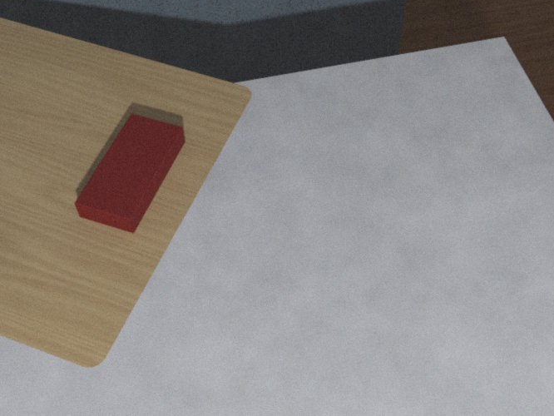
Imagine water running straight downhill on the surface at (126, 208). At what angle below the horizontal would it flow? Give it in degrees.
0

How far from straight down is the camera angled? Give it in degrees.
35

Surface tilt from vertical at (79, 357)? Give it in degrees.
90

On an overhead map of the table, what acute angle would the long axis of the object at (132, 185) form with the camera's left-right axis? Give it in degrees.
70

